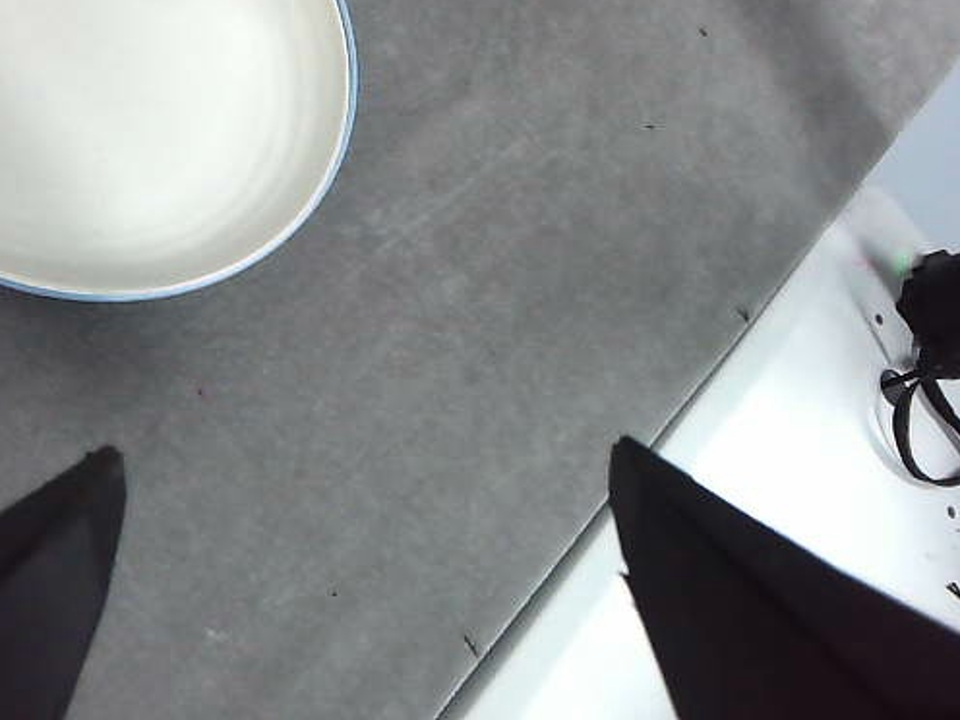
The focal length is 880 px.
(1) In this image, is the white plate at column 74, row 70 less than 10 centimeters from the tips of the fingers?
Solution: no
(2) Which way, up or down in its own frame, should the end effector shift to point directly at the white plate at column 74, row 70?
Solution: up
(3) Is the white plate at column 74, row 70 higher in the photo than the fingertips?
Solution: yes
